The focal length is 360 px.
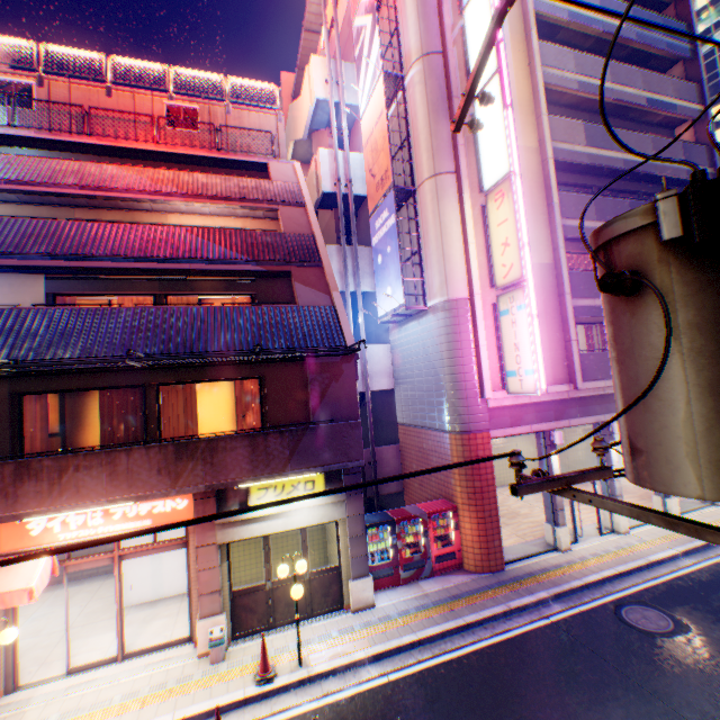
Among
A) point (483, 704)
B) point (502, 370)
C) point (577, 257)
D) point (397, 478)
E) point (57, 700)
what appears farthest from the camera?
point (577, 257)

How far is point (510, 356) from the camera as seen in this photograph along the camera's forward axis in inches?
464

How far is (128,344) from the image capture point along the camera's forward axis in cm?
862

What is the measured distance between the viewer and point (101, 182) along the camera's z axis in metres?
12.4

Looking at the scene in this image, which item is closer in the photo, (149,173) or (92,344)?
(92,344)

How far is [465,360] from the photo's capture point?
1215 cm

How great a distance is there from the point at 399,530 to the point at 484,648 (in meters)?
3.61

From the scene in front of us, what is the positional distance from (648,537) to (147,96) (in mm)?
26866

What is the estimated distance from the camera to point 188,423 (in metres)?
10.1

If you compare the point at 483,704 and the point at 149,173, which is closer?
the point at 483,704

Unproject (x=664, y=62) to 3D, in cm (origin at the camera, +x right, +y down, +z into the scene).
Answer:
(1539, -1505, 1820)

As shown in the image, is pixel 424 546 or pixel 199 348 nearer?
pixel 199 348

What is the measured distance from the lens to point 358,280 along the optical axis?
634 inches

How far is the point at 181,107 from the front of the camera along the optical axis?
634 inches

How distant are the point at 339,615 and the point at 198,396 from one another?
290 inches

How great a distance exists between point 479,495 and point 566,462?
13949mm

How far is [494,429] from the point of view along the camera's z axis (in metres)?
12.2

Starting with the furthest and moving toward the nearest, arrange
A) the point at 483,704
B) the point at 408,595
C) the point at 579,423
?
the point at 579,423
the point at 408,595
the point at 483,704

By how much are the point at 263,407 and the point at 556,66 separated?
1753 centimetres

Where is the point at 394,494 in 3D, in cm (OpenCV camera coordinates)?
(165, 647, 1731)

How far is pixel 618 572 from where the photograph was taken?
11.1m

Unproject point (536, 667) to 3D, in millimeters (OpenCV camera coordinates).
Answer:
(3916, 6844, 8008)

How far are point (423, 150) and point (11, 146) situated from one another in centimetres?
1589
